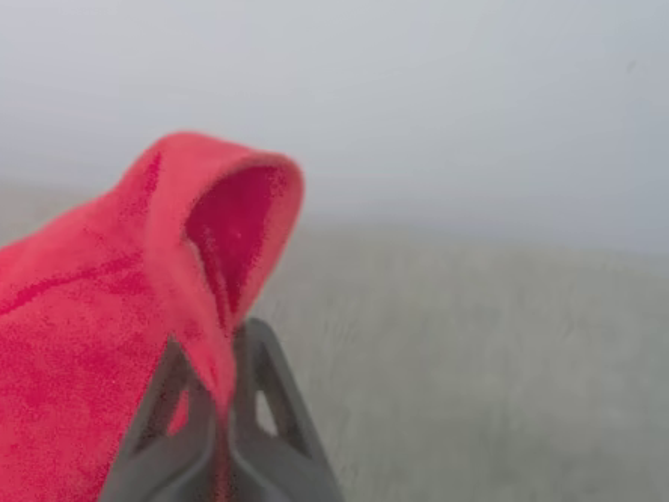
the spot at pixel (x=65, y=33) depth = 0.338m
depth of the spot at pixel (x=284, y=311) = 0.243m
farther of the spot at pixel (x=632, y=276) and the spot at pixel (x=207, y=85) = the spot at pixel (x=207, y=85)
